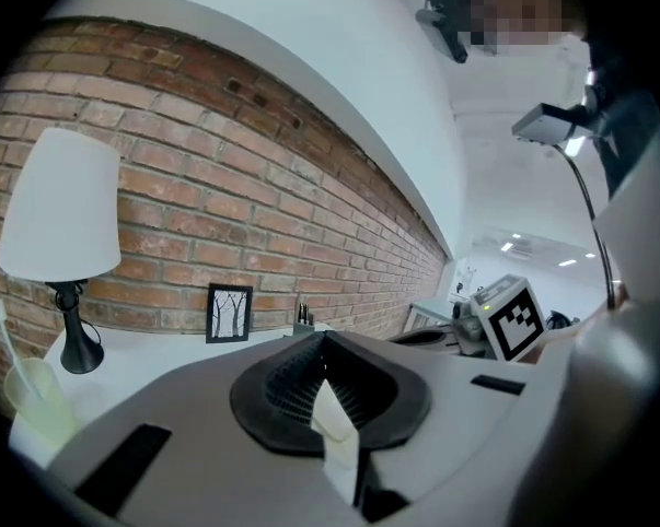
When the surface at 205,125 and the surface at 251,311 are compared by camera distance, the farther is the surface at 251,311.
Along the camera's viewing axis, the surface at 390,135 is 17.6 in out.
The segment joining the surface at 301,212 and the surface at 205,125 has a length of 13.1 in.
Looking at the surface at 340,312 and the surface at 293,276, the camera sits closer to the surface at 293,276.
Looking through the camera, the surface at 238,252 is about 14.7 in away.
